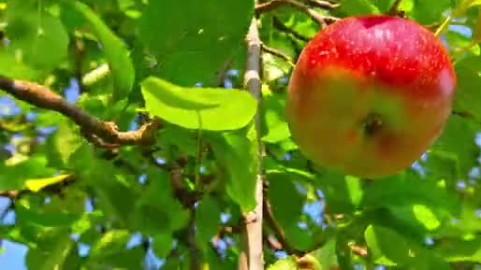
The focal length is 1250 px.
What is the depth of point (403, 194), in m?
0.623
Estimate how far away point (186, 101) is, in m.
0.466
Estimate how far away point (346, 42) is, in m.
0.507
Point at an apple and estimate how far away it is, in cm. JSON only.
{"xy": [370, 95], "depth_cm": 49.9}
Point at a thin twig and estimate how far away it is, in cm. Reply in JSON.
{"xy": [298, 7], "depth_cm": 61.6}
